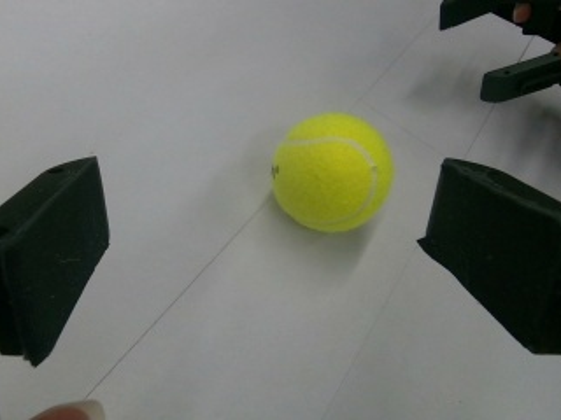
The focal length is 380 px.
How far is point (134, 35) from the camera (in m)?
0.29
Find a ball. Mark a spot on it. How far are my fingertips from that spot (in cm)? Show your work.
Where the fingertips would meet: pixel (260, 193), depth ≈ 10.8 cm
Ball: pixel (332, 172), depth ≈ 18.7 cm
Ahead = object depth − fingertip depth = 18.7 − 10.8 = 7.9 cm
Right of the fingertips ≈ 3.9 cm
Down from the fingertips ≈ -1.4 cm
Distance = √(ahead² + right² + down²) = √(7.9² + 3.9² + (-1.4)²) = 8.9 cm
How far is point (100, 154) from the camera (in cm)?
23.3
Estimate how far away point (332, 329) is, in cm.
20.5
